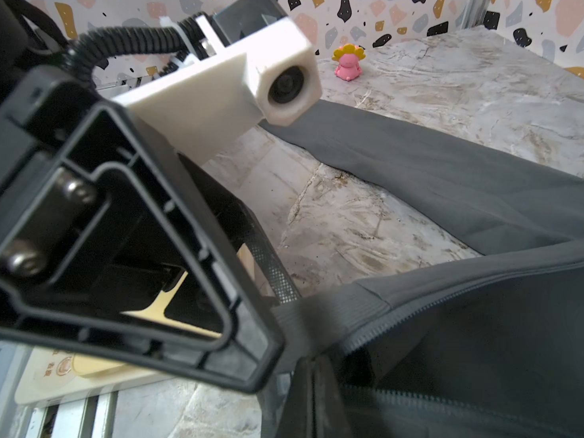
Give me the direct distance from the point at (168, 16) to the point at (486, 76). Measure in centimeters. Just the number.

58.7

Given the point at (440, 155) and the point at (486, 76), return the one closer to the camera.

point at (440, 155)

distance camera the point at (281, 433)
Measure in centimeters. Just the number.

6.3

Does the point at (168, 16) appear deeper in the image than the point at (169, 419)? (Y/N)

Y

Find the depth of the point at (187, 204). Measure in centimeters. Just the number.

7.3

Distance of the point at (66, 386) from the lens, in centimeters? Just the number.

21.1

